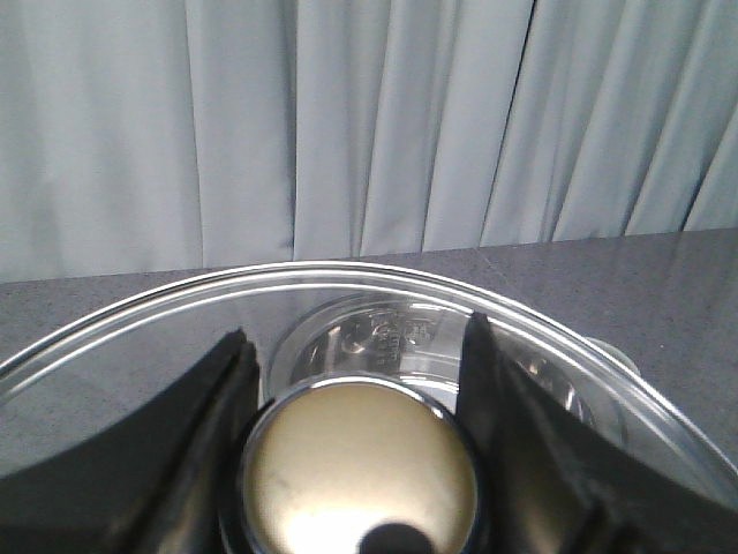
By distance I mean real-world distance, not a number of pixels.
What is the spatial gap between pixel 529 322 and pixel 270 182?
1.745 feet

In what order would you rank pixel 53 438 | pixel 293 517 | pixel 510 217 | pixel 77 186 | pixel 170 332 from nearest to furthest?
pixel 293 517 → pixel 53 438 → pixel 170 332 → pixel 77 186 → pixel 510 217

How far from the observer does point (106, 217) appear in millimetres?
669

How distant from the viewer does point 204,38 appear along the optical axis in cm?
59.1

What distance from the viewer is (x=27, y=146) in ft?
1.984

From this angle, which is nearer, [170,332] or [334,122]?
[170,332]

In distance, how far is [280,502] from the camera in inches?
3.47

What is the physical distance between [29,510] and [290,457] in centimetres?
4.1

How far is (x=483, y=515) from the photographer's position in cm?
9.1

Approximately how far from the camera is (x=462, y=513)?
0.089m

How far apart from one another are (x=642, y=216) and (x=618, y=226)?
0.042 meters

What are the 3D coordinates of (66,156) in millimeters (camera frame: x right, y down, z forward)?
(-332, -104, 623)

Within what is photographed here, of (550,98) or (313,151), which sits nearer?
(313,151)

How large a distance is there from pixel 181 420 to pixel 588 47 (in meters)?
0.785

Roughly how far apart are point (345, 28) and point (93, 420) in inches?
18.52

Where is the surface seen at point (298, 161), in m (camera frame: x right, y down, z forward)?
(-0.087, -0.110, 0.686)

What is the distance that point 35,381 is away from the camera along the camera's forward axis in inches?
6.79

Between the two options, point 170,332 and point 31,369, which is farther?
point 170,332

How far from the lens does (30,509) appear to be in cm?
6.1

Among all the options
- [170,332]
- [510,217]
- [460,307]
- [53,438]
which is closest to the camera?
[460,307]

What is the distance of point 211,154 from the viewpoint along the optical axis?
0.656 m

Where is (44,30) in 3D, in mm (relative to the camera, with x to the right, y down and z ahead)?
(-320, -217, 560)

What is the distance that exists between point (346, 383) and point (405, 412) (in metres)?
0.012
